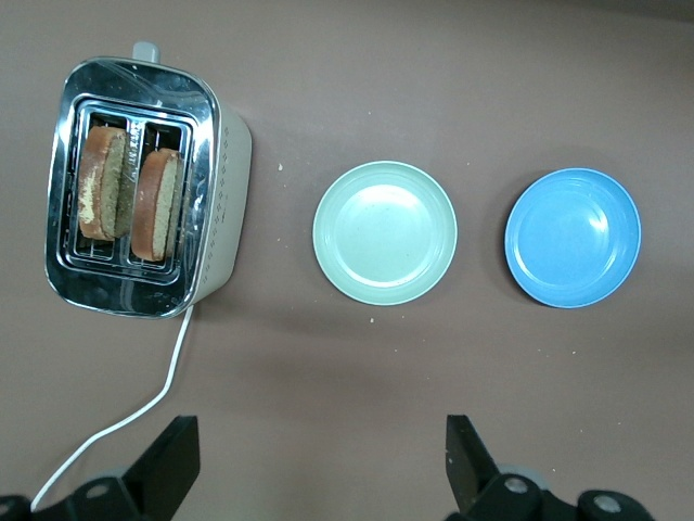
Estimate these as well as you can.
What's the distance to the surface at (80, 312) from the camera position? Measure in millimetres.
About 599mm.
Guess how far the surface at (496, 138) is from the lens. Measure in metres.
Estimated at 0.595m.
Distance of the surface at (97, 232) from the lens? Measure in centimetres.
That's 37.9cm.
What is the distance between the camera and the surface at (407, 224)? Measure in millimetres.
It's about 594mm away.
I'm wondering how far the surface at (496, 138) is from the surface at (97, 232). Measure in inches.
About 20.1in.
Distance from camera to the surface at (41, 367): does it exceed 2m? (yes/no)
no
